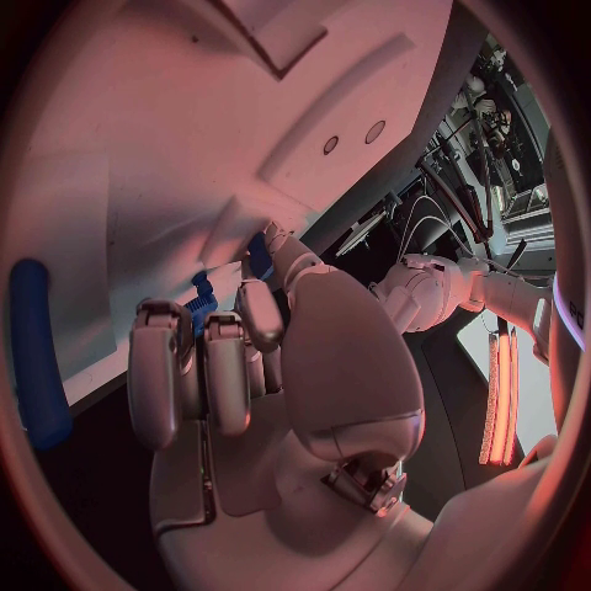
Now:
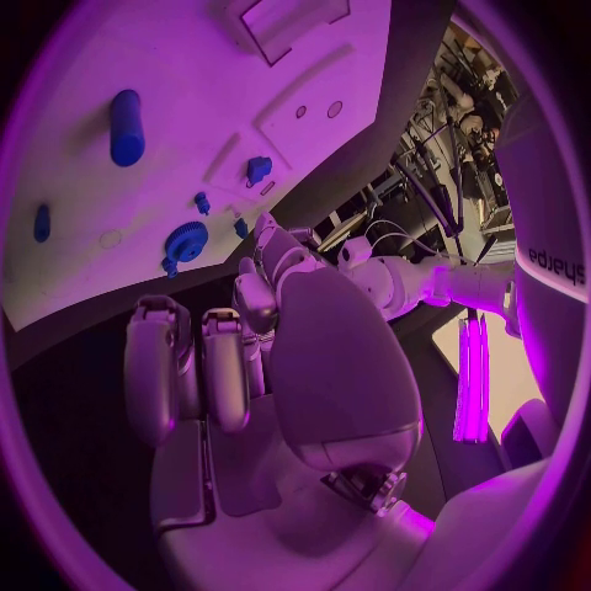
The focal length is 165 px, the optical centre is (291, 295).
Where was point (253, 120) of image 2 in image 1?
[256, 170]
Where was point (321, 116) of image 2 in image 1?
[357, 144]
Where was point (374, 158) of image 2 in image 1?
[402, 167]
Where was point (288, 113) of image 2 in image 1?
[312, 152]
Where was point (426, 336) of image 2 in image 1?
[451, 335]
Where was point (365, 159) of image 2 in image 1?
[392, 171]
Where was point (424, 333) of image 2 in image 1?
[449, 331]
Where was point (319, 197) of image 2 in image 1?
[342, 219]
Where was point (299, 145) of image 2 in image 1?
[325, 185]
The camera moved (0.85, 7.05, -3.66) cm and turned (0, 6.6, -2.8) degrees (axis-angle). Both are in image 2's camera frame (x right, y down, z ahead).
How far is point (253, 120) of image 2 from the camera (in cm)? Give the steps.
Same point in image 1: (256, 170)
Lens distortion: too large to triangulate
Depth by eye ~ 11.5 cm
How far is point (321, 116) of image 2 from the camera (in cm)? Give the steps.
Same point in image 1: (357, 144)
Lens distortion: too large to triangulate
Depth by eye ~ 14.3 cm
